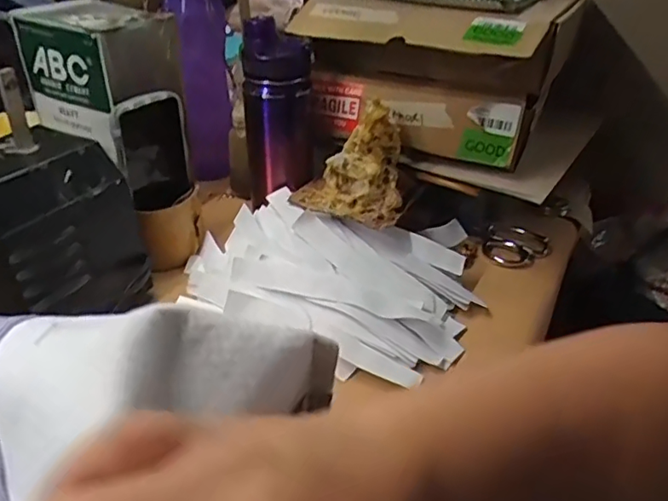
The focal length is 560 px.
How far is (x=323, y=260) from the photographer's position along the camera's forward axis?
21.30 inches

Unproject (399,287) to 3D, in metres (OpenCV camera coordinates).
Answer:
(0.061, 0.035, 0.529)

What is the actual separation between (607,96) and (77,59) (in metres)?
0.638

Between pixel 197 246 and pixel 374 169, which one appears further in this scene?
pixel 197 246

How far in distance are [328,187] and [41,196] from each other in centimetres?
27.0

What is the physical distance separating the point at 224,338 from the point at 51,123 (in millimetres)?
522

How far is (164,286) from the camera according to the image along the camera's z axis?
0.583m

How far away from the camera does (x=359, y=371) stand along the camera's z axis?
466 millimetres

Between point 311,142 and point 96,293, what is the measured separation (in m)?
0.293

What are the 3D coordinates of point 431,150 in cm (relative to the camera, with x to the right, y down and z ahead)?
(10.3, -10.6, 59.2)

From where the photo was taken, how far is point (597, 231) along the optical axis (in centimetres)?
75.7

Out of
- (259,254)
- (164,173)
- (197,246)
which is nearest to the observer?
(259,254)

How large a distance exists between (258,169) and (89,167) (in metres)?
0.191

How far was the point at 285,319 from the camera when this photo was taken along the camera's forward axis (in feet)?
1.665

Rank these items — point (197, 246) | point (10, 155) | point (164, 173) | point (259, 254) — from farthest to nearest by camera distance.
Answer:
point (164, 173)
point (197, 246)
point (259, 254)
point (10, 155)

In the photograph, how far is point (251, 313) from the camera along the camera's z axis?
1.707 ft

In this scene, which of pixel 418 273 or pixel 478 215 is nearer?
pixel 418 273

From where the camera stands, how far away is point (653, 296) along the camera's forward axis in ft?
2.280

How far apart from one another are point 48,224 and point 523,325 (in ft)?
1.390

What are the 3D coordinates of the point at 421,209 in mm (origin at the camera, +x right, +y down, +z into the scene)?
(105, -50, 678)

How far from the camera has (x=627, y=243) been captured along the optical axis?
73.6 centimetres

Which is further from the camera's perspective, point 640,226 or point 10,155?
point 640,226

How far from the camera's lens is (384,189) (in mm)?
568
